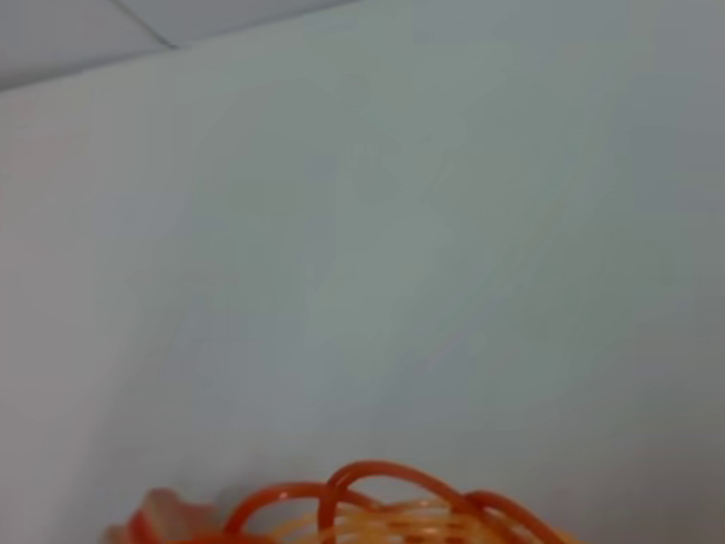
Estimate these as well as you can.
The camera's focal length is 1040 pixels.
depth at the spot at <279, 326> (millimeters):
400
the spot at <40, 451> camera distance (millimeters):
459
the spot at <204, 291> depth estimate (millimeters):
439
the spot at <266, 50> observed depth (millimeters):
493
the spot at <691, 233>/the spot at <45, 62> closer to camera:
spot at <691, 233>
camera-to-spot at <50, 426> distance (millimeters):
463
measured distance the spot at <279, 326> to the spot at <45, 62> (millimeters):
299
